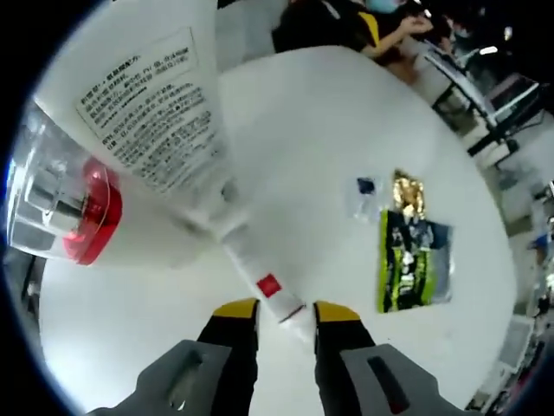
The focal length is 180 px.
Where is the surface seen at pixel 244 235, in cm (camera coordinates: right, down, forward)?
(-4.0, 1.7, 17.0)

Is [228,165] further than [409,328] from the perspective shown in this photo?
No

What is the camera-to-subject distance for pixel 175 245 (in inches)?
6.24

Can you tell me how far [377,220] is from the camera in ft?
0.633

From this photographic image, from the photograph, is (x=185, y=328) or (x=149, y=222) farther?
(x=149, y=222)

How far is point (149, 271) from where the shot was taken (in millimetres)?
147

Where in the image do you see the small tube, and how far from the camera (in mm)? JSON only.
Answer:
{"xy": [266, 290], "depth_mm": 133}

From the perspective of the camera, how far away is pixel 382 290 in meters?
0.171

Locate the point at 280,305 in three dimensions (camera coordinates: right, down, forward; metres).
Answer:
(-0.005, 0.069, 0.133)

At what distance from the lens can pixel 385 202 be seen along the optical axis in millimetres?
201

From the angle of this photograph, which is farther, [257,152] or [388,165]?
[388,165]

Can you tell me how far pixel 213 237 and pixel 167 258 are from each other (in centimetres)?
5.6

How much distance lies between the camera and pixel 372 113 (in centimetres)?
24.8

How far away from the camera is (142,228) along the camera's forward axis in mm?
157

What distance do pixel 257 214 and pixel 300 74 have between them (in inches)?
10.46

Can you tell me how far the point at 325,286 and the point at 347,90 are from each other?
0.313m

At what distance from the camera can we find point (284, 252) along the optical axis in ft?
0.562

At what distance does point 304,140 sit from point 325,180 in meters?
0.057
